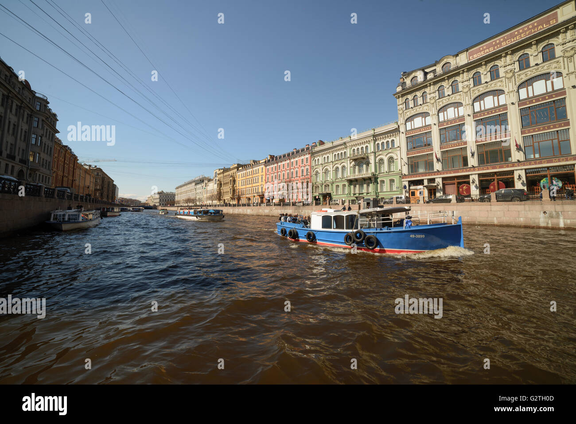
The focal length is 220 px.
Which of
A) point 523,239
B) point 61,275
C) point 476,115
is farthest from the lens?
point 476,115

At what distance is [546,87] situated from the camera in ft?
83.9

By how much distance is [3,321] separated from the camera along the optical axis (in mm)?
5031

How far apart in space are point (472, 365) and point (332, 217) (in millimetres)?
11622

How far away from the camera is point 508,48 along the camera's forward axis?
2781 cm

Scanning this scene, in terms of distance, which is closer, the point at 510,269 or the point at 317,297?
the point at 317,297

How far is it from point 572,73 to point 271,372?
41.1 meters

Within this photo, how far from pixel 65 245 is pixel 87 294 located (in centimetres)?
1203

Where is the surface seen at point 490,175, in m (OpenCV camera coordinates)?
(26.70, -4.78, 29.16)

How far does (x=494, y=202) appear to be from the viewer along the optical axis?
22969 mm

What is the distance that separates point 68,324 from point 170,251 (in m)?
9.26

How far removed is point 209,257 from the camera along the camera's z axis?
40.2ft

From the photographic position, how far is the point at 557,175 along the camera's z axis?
24.7 meters

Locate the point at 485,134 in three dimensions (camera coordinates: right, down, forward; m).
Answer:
(26.46, -10.45, 29.67)

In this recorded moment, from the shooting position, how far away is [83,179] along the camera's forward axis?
7944cm

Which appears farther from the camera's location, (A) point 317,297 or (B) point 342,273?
(B) point 342,273

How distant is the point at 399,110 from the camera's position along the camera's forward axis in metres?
38.4

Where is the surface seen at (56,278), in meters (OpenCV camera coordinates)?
(-8.62, 2.47, 8.24)

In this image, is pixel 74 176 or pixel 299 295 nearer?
pixel 299 295

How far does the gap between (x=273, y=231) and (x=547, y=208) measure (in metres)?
26.0

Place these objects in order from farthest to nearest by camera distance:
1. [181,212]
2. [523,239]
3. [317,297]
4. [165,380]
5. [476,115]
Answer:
[181,212], [476,115], [523,239], [317,297], [165,380]

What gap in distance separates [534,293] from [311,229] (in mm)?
11244
